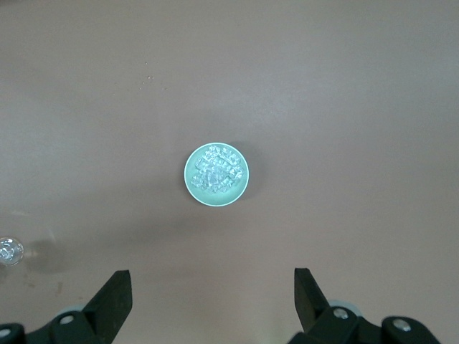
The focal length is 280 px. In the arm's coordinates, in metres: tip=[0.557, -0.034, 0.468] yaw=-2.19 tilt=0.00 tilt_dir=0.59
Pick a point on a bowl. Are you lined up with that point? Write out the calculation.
Bowl: at (193, 185)
Spot straight below the gripper: (224, 177)
Error right in the picture ≈ -0.066 m
Error up in the picture ≈ -0.014 m
Picture right, in the arm's axes = (cos(yaw), sin(yaw)) = (cos(-2.19), sin(-2.19)) = (-0.580, -0.814)
Picture up, in the arm's axes = (-sin(yaw), cos(yaw)) = (0.814, -0.580)
Move = error right × picture right + error up × picture up = -0.066 × (-0.580, -0.814) + (-0.014) × (0.814, -0.580) = (0.027, 0.062) m
Target = tip + move = (0.557, -0.034) + (0.027, 0.062) = (0.584, 0.028) m
Distance to move = √(0.027² + 0.062²) = 0.068 m
Lined up (within 0.02 m)? 0.068 ≥ 0.02, so no
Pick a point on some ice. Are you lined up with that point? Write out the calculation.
Ice: at (216, 172)
Spot straight below the gripper: (224, 177)
Error right in the picture ≈ -0.019 m
Error up in the picture ≈ 0.012 m
Picture right, in the arm's axes = (cos(yaw), sin(yaw)) = (cos(-2.19), sin(-2.19)) = (-0.580, -0.814)
Picture up, in the arm's axes = (-sin(yaw), cos(yaw)) = (0.814, -0.580)
Move = error right × picture right + error up × picture up = -0.019 × (-0.580, -0.814) + 0.012 × (0.814, -0.580) = (0.021, 0.009) m
Target = tip + move = (0.557, -0.034) + (0.021, 0.009) = (0.578, -0.025) m
Distance to move = √(0.021² + 0.009²) = 0.023 m
Lined up (within 0.02 m)? 0.023 ≥ 0.02, so no
